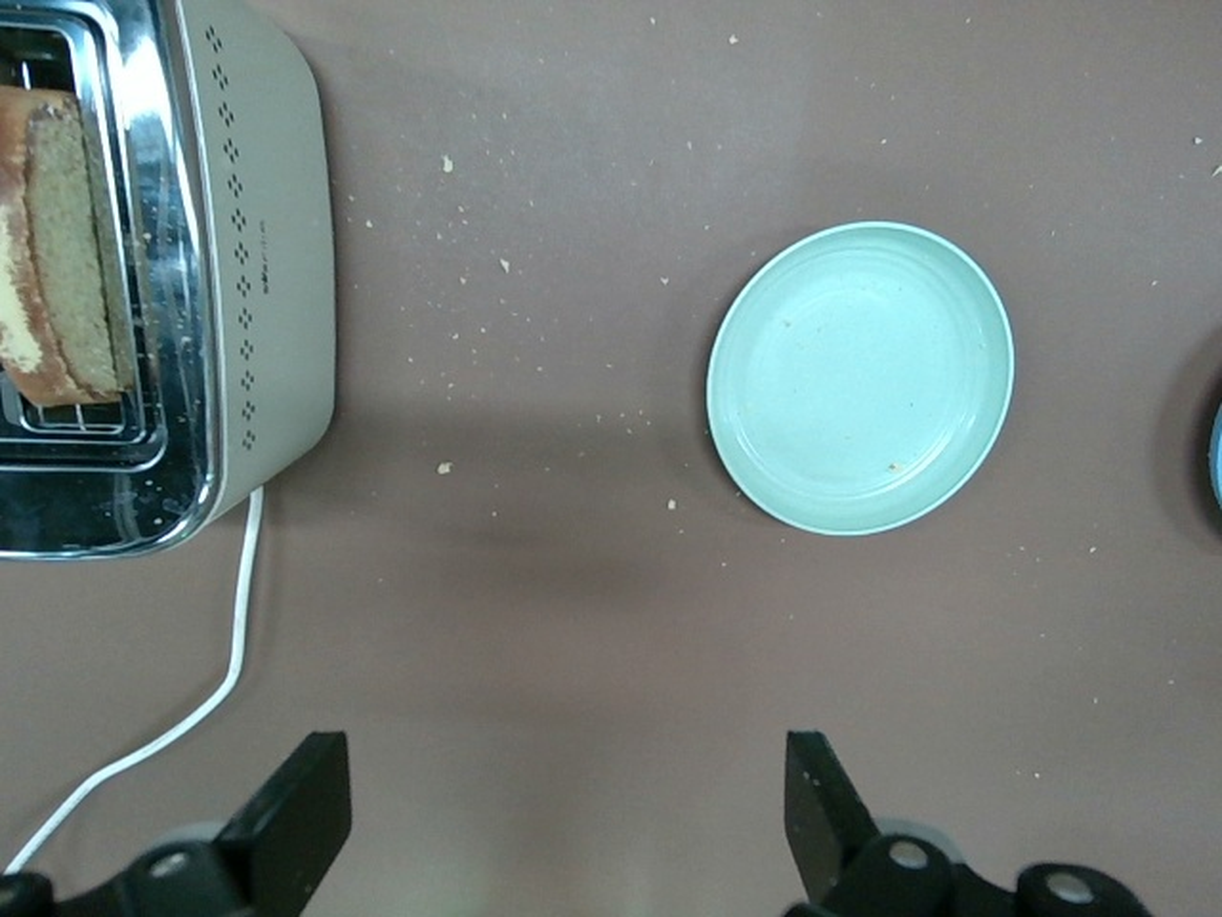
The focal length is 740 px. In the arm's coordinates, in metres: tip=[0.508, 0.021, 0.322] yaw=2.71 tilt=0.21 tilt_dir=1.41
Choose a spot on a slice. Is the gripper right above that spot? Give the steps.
Slice: at (58, 348)
Going straight down, the gripper lands at: (570, 418)
Offset right in the image ≈ -0.163 m
Offset up in the image ≈ 0.079 m
Image right, in the arm's axes = (cos(yaw), sin(yaw)) = (cos(2.71), sin(2.71)) = (-0.908, 0.418)
Image up, in the arm's axes = (-sin(yaw), cos(yaw)) = (-0.418, -0.908)
Move = offset right × image right + offset up × image up = -0.163 × (-0.908, 0.418) + 0.079 × (-0.418, -0.908) = (0.115, -0.140) m
New position = tip + move = (0.508, 0.021) + (0.115, -0.140) = (0.623, -0.119) m
Length of the move = √(0.115² + (-0.140)²) = 0.181 m
Lined up (within 0.02 m)? 0.181 ≥ 0.02, so no
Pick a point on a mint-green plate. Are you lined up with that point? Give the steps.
Mint-green plate: at (863, 362)
Going straight down, the gripper lands at: (570, 418)
Offset right in the image ≈ 0.192 m
Offset up in the image ≈ 0.031 m
Image right, in the arm's axes = (cos(yaw), sin(yaw)) = (cos(2.71), sin(2.71)) = (-0.908, 0.418)
Image up, in the arm's axes = (-sin(yaw), cos(yaw)) = (-0.418, -0.908)
Move = offset right × image right + offset up × image up = 0.192 × (-0.908, 0.418) + 0.031 × (-0.418, -0.908) = (-0.187, 0.052) m
New position = tip + move = (0.508, 0.021) + (-0.187, 0.052) = (0.321, 0.073) m
Length of the move = √((-0.187)² + 0.052²) = 0.194 m
Lined up (within 0.02 m)? 0.194 ≥ 0.02, so no
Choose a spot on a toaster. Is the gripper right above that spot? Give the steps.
Toaster: at (197, 94)
Going straight down, the gripper lands at: (570, 418)
Offset right in the image ≈ -0.128 m
Offset up in the image ≈ 0.163 m
Image right, in the arm's axes = (cos(yaw), sin(yaw)) = (cos(2.71), sin(2.71)) = (-0.908, 0.418)
Image up, in the arm's axes = (-sin(yaw), cos(yaw)) = (-0.418, -0.908)
Move = offset right × image right + offset up × image up = -0.128 × (-0.908, 0.418) + 0.163 × (-0.418, -0.908) = (0.048, -0.202) m
New position = tip + move = (0.508, 0.021) + (0.048, -0.202) = (0.556, -0.181) m
Length of the move = √(0.048² + (-0.202)²) = 0.208 m
Lined up (within 0.02 m)? 0.208 ≥ 0.02, so no
